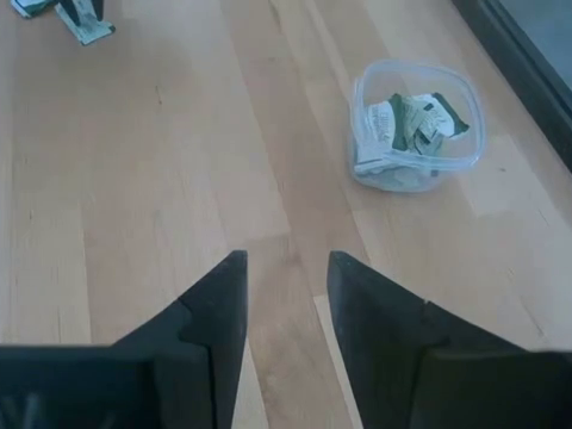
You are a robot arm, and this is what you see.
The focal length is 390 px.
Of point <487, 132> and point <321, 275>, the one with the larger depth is point <487, 132>.
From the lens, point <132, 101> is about 11.9 in away.
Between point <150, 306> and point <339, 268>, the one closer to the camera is point <339, 268>.
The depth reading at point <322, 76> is 13.5 in.
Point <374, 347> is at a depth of 3.0 in.
